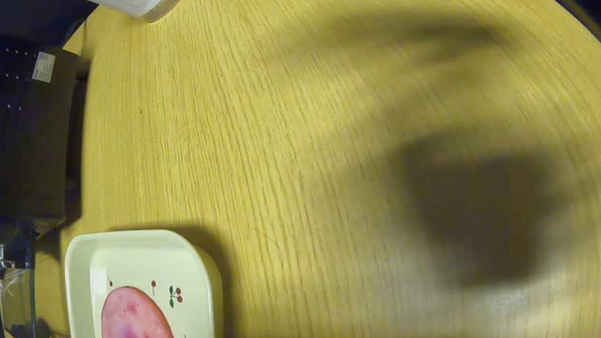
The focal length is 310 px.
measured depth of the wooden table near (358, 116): 125 millimeters
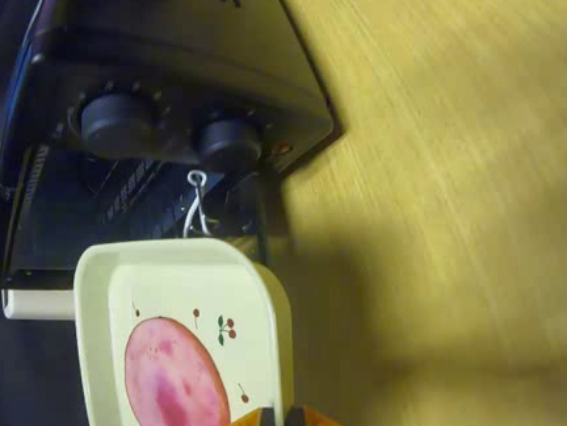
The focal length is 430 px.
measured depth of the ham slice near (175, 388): 189 millimeters
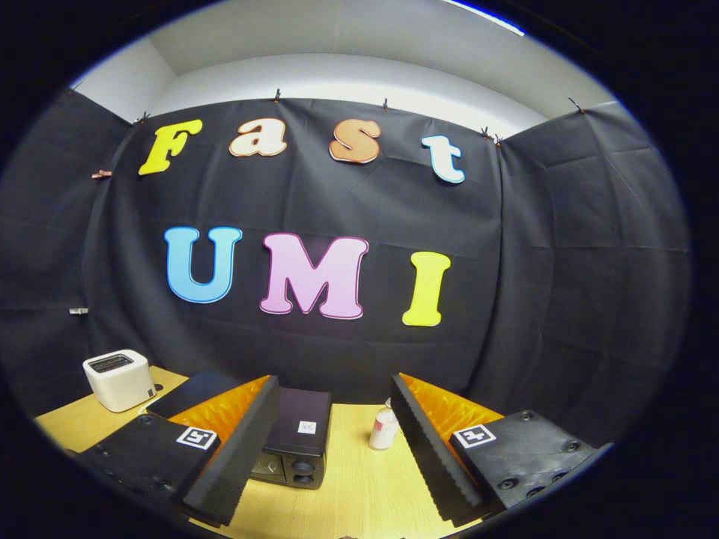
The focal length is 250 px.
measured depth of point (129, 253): 706 millimeters
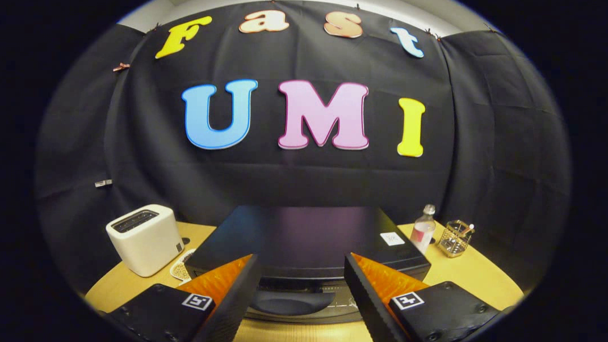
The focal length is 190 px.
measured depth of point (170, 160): 669 millimeters
